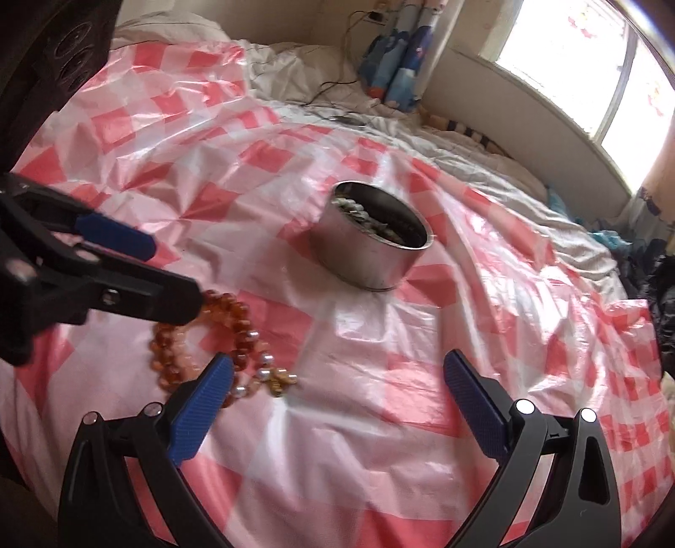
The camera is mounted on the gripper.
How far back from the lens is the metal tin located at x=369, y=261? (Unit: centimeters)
Its depth is about 19.4 cm.
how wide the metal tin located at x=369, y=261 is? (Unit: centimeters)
8.4 cm wide.
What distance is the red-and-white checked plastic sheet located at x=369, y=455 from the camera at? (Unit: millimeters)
Roughly 113 mm.
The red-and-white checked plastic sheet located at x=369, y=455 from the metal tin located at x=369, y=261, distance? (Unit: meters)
Estimated: 0.134 m.
